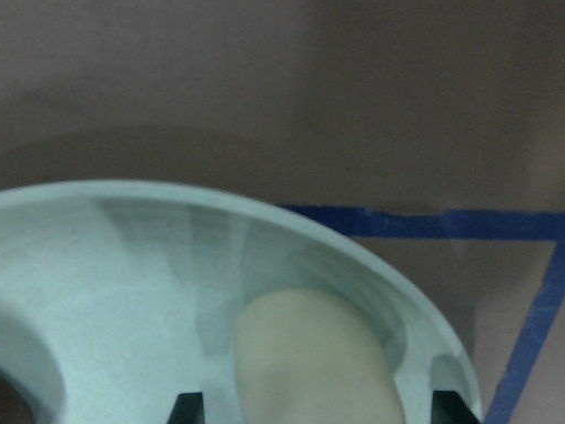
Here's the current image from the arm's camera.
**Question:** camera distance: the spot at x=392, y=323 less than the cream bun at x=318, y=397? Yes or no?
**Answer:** No

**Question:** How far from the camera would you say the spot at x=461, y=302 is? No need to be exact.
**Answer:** 16 cm

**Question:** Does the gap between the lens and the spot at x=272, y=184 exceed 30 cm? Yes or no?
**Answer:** No

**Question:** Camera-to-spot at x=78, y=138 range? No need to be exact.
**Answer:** 13 cm

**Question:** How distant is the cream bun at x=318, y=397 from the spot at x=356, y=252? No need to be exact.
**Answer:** 4 cm

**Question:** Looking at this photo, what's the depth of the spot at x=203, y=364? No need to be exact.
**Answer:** 16 cm

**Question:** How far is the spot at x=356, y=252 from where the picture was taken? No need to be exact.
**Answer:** 14 cm

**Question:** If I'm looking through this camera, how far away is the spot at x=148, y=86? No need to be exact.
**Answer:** 12 cm

